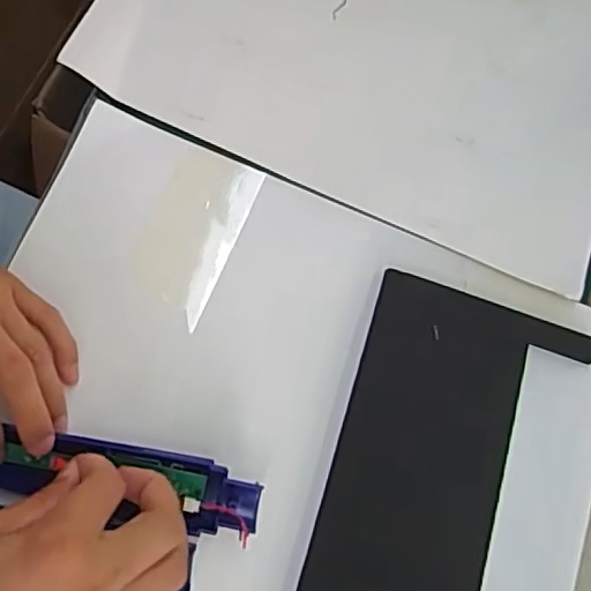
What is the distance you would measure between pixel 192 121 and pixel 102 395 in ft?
0.601

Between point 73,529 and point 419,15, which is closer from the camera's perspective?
point 73,529

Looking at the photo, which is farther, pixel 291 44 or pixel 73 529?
pixel 291 44

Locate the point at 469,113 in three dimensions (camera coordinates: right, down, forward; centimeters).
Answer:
(11.8, -12.6, 45.5)

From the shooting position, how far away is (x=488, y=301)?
0.430m

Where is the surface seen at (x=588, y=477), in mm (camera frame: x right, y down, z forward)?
(167, 103, 426)

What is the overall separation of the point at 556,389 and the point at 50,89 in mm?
606

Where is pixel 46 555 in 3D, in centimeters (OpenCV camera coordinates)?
(-10.5, 10.8, 27.7)

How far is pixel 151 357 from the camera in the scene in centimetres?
39.1

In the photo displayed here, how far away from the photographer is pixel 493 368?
0.427m

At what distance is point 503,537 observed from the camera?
412mm

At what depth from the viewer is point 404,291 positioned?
1.396ft

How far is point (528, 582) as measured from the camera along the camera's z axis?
0.407m

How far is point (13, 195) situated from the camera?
1.944ft

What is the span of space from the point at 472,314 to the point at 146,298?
0.202 metres

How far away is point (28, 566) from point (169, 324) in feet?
0.514

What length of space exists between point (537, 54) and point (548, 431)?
0.252 m

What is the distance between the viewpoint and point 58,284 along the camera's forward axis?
0.380 metres

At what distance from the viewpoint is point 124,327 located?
0.388 m

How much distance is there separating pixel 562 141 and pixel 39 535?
15.61 inches

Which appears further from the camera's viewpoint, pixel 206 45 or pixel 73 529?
pixel 206 45
